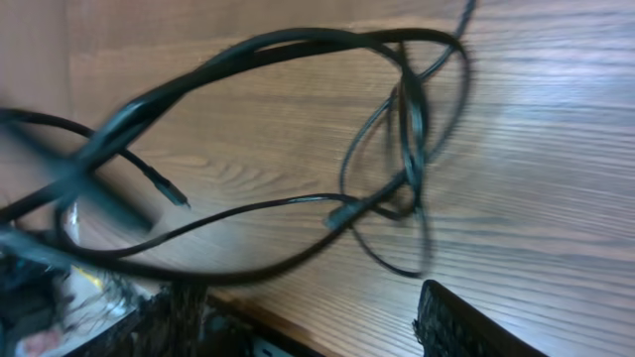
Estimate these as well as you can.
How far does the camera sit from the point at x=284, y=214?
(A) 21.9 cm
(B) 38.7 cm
(B)
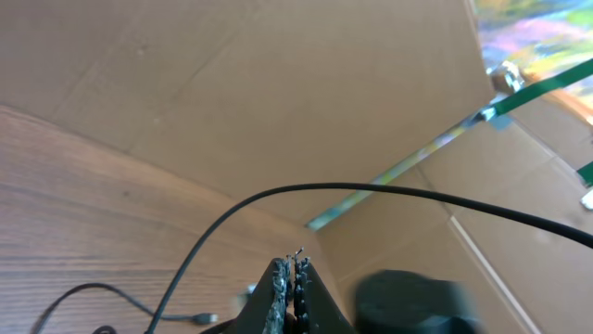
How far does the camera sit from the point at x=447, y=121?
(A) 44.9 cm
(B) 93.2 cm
(B)
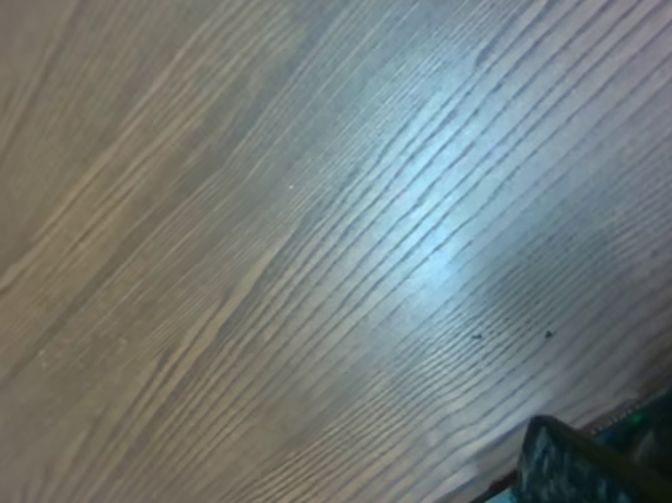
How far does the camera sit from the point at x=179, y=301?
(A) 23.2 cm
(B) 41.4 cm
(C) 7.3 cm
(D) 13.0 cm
(B)
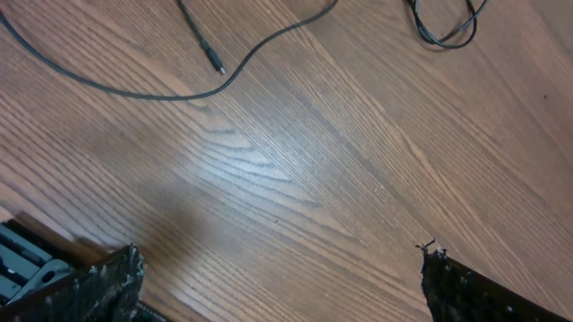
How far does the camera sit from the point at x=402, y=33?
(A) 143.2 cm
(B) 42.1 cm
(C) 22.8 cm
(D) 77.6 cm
(B)
